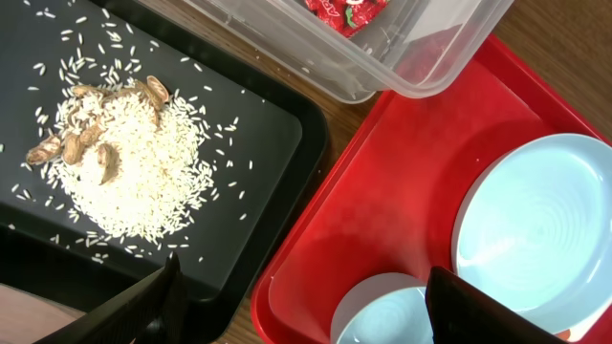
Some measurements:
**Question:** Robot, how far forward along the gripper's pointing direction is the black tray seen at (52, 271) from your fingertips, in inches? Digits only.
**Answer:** 3.3

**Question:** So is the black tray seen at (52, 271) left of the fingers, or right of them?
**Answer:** left

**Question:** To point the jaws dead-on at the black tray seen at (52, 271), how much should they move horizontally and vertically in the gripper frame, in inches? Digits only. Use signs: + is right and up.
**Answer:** -6.7, -3.1

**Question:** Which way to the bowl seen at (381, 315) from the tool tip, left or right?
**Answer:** right

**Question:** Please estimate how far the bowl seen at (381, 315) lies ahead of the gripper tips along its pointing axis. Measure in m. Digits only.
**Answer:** 0.118

